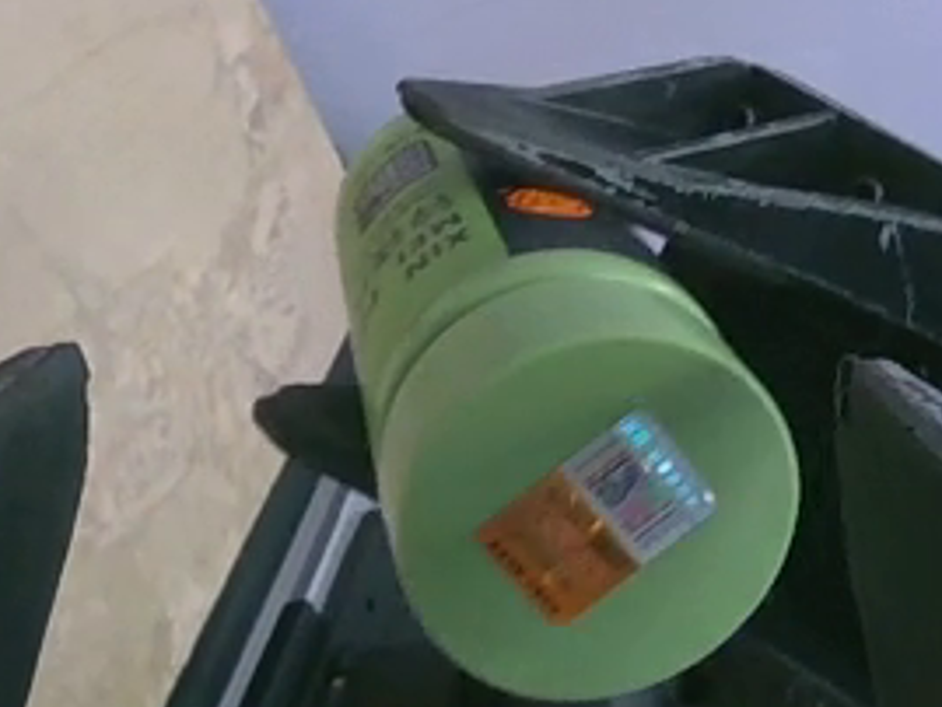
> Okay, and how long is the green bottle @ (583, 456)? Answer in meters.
0.069 m
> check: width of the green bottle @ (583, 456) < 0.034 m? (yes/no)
no
